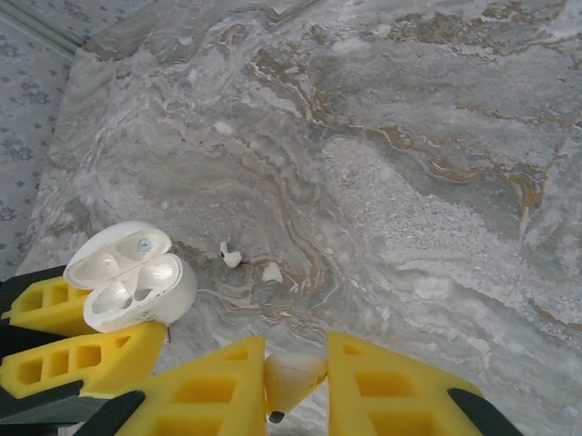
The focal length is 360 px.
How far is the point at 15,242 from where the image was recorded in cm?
62.2

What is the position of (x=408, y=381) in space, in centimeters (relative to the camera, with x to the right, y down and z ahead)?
(2.3, 3.2, 6.9)

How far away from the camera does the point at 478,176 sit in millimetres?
239

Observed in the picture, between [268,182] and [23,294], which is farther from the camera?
[268,182]

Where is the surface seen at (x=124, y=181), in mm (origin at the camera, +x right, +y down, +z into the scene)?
(-227, -49, 476)

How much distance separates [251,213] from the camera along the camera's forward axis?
34.1cm

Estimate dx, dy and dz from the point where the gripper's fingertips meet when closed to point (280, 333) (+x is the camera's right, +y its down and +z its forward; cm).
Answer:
(-1.1, 6.0, 19.9)

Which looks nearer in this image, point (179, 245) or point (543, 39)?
point (543, 39)

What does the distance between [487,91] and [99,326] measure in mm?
276

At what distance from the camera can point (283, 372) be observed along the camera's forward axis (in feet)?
0.298

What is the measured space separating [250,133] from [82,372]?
275 mm

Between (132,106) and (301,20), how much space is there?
28.5cm

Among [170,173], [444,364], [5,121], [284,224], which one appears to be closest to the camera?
[444,364]

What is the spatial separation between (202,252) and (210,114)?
162 mm

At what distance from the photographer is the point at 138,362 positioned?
0.150m

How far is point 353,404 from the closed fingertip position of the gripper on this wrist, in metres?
0.036

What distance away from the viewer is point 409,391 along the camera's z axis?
0.069 metres

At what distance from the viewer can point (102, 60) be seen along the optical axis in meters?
0.610

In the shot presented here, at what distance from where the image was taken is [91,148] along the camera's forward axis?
550 mm

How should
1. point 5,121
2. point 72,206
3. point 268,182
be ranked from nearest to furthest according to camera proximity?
1. point 268,182
2. point 72,206
3. point 5,121

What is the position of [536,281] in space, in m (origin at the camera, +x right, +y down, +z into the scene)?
(0.144, 0.038, 0.208)

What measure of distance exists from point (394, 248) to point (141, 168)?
0.349m

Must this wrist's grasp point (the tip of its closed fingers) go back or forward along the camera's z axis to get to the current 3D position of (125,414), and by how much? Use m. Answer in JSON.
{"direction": "back", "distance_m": 0.036}

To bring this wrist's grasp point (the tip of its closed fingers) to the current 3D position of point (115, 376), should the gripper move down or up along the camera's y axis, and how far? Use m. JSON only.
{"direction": "down", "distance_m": 0.029}

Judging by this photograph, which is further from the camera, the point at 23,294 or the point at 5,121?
the point at 5,121

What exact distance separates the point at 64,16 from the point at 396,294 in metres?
0.768

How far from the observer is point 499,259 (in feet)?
0.726
